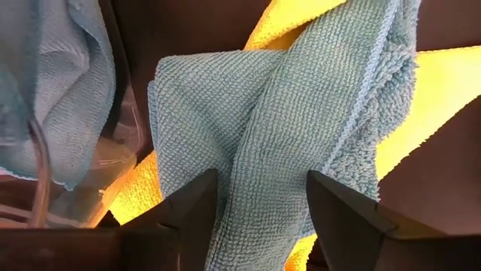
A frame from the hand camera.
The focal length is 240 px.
How far is the yellow towel located at (x=448, y=71) from the end of the gripper fingers? Answer in millimetres. Answer: 112
How far is the turquoise towel located at (x=266, y=115) from the end of the gripper fingers? Answer in millimetres. Answer: 29
How far is the blue cloth located at (x=68, y=87) from the end of the gripper fingers? Answer in millimetres. Answer: 113
